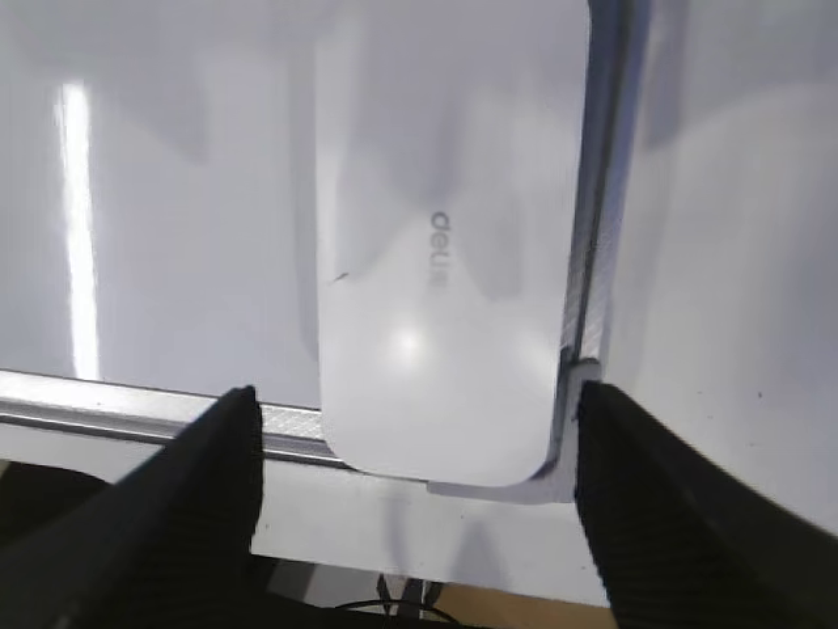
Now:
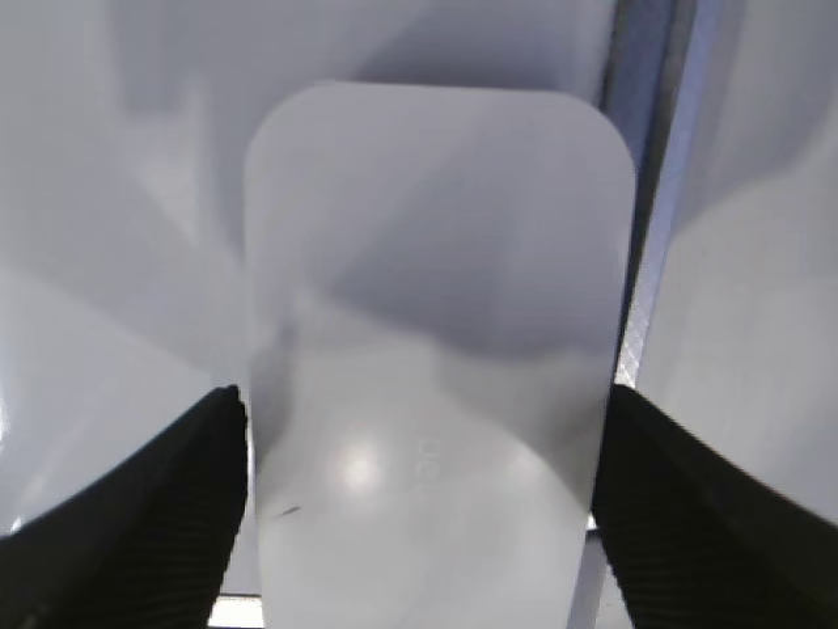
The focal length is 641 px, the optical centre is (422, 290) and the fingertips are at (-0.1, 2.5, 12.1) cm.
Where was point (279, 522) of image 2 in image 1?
[333, 286]
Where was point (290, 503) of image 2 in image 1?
[340, 271]
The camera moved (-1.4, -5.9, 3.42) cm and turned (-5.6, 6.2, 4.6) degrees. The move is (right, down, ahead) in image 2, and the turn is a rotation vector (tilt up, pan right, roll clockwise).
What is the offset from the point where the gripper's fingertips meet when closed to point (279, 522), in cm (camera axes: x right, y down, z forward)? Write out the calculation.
Same point in image 1: (333, 286)
Lens distortion: small
With the camera's turn undone = (333, 286) rotated by (5.6, -6.2, -4.6) degrees = (258, 233)
Parallax in y = 233 - 522 = -289 px
Pixels from centre = 233 - 290 = -57 px
Depth = (focal length * move down - pixels from centre * move ahead) / parallax = (641 * (-5.9) - (-57) * 3.42) / (-289) = (-3781.9 - (-194.94)) / (-289) = -3586.96 / (-289) = 12.4 cm
Right of the camera = (x - centre x) * depth / focal length = (279 - 422) * 12.4 / 641 = -2.8 cm
Down from the camera = (y - centre y) * depth / focal length = (522 - 290) * 12.4 / 641 = 4.5 cm
From the fingertips = (right, down, depth) - fingertips = (-2.8, 4.5, 12.4) - (-0.1, 2.5, 12.1) = (-2.7, 2.0, 0.3) cm
Between the fingers? no
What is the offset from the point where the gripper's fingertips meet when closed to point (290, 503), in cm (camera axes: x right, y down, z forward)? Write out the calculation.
Same point in image 1: (340, 271)
Lens distortion: small
With the camera's turn undone = (340, 271) rotated by (5.6, -6.2, -4.6) degrees = (264, 217)
Parallax in y = 217 - 503 = -286 px
Pixels from centre = 217 - 290 = -73 px
Depth = (focal length * move down - pixels from centre * move ahead) / parallax = (641 * (-5.9) - (-73) * 3.42) / (-286) = (-3781.9 - (-249.66)) / (-286) = -3532.24 / (-286) = 12.4 cm
Right of the camera = (x - centre x) * depth / focal length = (290 - 422) * 12.4 / 641 = -2.6 cm
Down from the camera = (y - centre y) * depth / focal length = (503 - 290) * 12.4 / 641 = 4.1 cm
From the fingertips = (right, down, depth) - fingertips = (-2.6, 4.1, 12.4) - (-0.1, 2.5, 12.1) = (-2.5, 1.6, 0.3) cm
Between the fingers? maybe
